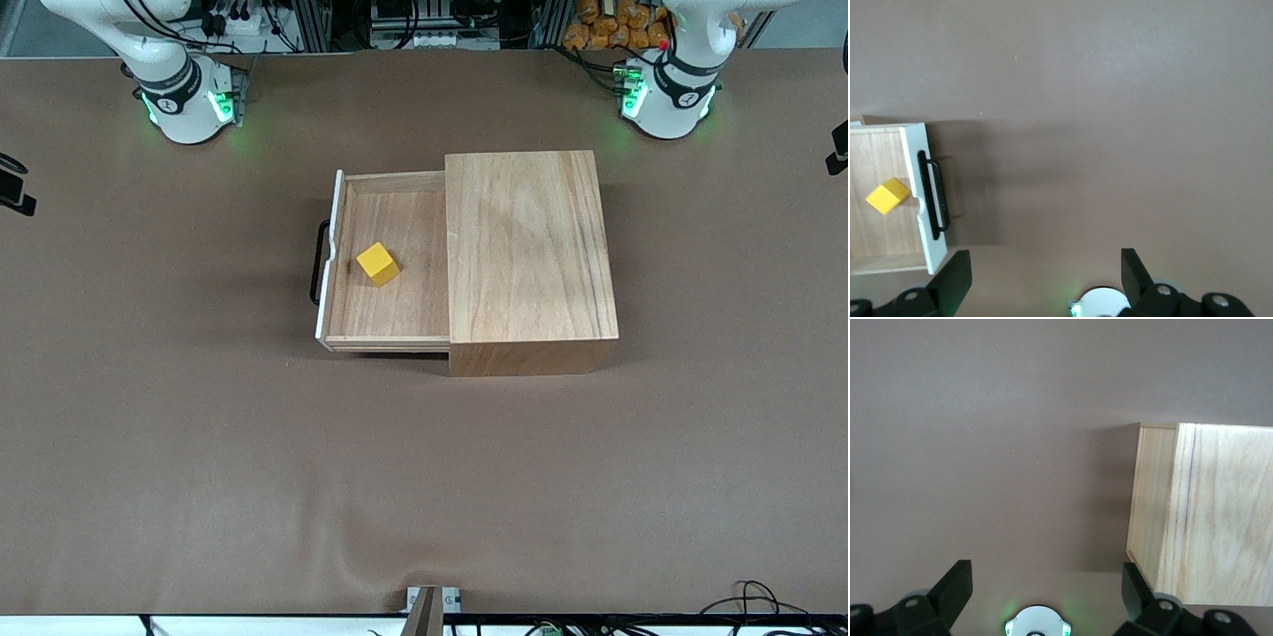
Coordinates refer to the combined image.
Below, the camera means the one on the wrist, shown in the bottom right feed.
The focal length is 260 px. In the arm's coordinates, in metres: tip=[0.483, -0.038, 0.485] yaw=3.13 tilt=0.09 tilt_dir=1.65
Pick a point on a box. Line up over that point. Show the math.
Box: pixel (1208, 517)
Where the gripper would land: (1057, 470)
Error right in the picture: about 0.269 m
Error up in the picture: about -0.061 m
Picture right, in the arm's axes = (cos(yaw), sin(yaw)) = (cos(3.13), sin(3.13)) = (-1.000, 0.012)
Picture up, in the arm's axes = (-sin(yaw), cos(yaw)) = (-0.012, -1.000)
Move = error right * picture right + error up * picture up = 0.269 * (-1.000, 0.012) + (-0.061) * (-0.012, -1.000) = (-0.268, 0.064) m
Goal = tip + move = (0.483, -0.038) + (-0.268, 0.064) = (0.215, 0.026) m
Length of the move = sqrt((-0.268)^2 + 0.064^2) = 0.276 m
Lined up already (within 0.02 m)? 0.276 >= 0.02, so no
